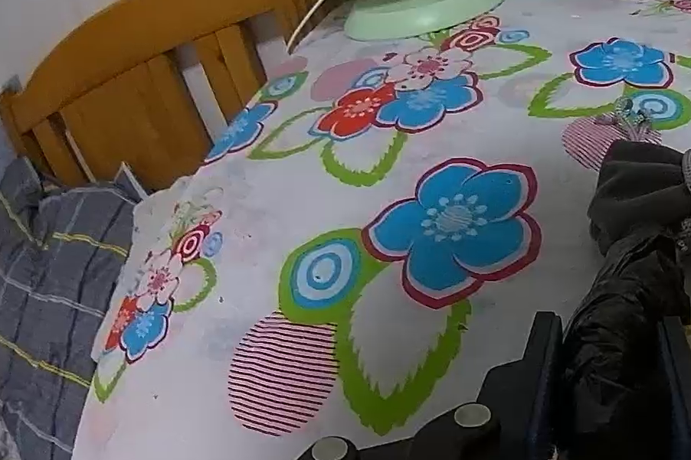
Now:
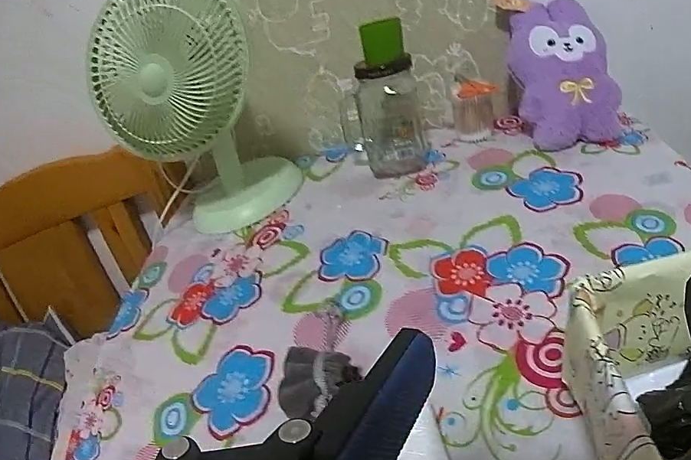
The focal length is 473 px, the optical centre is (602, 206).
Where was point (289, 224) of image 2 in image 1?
[503, 29]
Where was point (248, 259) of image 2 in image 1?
[447, 60]
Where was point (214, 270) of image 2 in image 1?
[391, 73]
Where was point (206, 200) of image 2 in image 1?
[370, 4]
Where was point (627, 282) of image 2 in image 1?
out of view
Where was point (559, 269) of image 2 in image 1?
out of view
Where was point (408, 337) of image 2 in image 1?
on the gripper
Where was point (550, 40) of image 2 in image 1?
out of view
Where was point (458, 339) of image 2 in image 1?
out of view
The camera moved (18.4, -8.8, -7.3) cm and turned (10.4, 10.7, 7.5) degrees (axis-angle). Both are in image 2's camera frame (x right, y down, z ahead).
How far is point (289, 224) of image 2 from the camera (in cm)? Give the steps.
Same point in image 1: (503, 29)
Lens distortion: too large to triangulate
Depth ≈ 45.4 cm
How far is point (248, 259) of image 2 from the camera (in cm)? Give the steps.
Same point in image 1: (447, 60)
Lens distortion: too large to triangulate
Depth ≈ 39.6 cm
